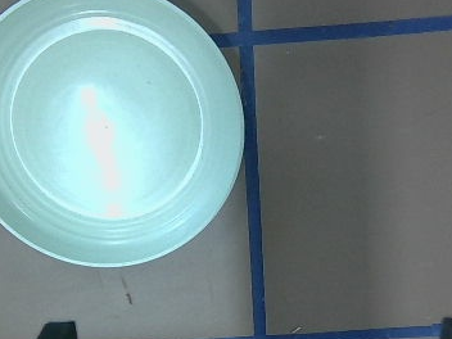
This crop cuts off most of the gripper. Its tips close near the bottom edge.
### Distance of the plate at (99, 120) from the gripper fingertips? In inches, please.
11.5 in

